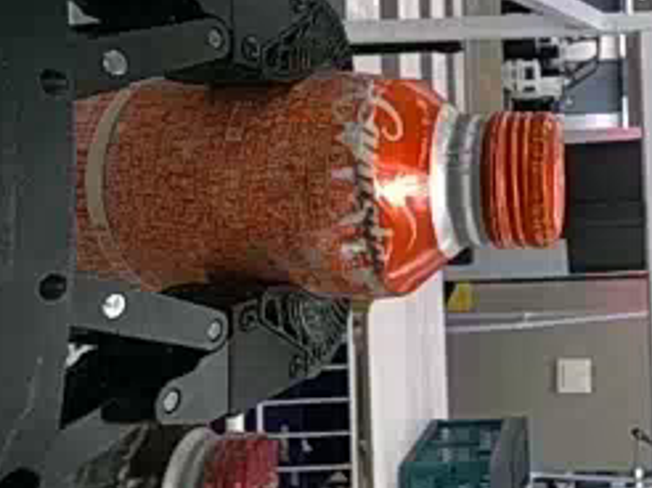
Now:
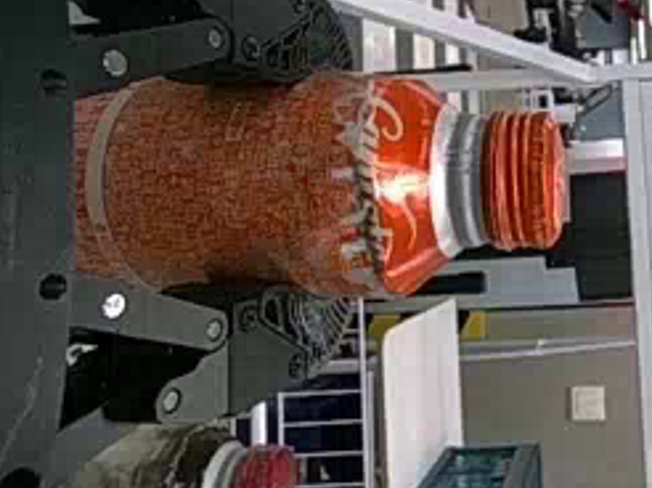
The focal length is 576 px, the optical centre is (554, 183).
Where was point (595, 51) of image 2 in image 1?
hidden
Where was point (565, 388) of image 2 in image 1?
[552, 360]
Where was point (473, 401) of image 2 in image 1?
[458, 374]
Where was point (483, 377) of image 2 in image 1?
[469, 348]
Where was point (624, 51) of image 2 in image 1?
hidden
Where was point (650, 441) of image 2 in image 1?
out of view
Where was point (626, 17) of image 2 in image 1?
out of view
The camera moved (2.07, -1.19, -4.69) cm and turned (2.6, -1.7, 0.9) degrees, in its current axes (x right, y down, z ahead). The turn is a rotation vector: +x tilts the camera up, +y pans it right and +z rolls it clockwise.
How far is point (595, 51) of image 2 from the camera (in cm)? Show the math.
Match in image 1: hidden, so can't triangulate
Depth ≈ 735.0 cm
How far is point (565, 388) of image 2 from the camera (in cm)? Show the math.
Match in image 1: (552, 360)
Lens distortion: small
Corrected for the turn = (552, 360) rotated by (-2.6, 1.7, -0.9) degrees = (572, 389)
Shift in x = 572 − 565 = 7 px, too small to triangulate
Depth ≈ 210.0 cm
